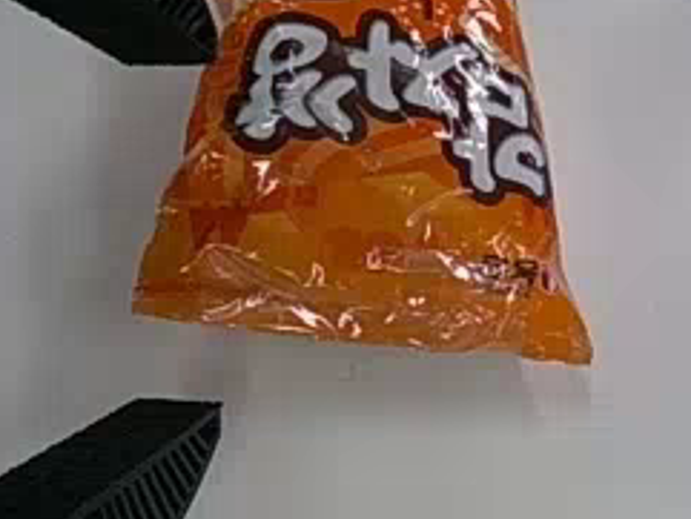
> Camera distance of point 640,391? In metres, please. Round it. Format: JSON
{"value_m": 0.28}
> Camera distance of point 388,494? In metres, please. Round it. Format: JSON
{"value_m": 0.23}
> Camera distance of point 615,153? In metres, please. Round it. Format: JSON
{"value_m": 0.35}
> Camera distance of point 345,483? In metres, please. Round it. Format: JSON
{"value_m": 0.23}
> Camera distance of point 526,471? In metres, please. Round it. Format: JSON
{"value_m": 0.24}
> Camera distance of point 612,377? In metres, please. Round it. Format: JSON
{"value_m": 0.28}
